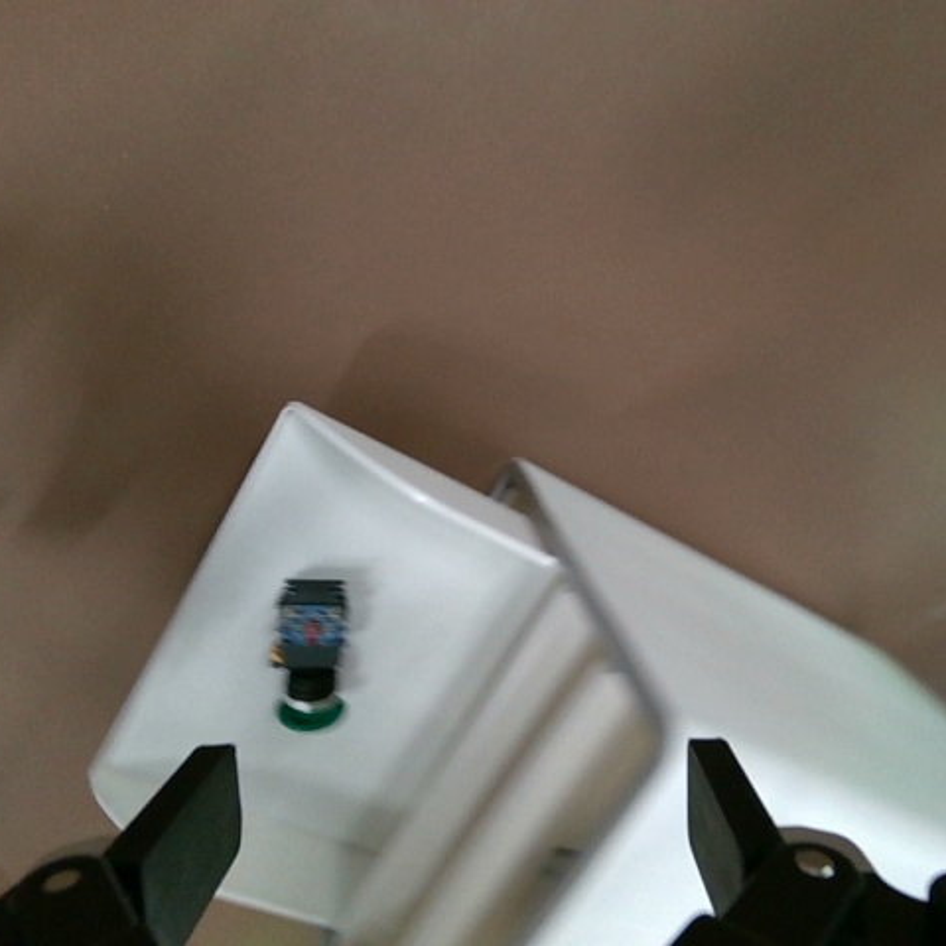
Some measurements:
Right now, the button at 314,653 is 30 centimeters from the gripper tips.
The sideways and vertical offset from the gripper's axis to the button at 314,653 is 10 centimeters left and 8 centimeters down.
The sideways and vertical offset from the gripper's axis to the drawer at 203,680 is 18 centimeters left and 10 centimeters down.
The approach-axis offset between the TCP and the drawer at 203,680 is 30 centimeters.
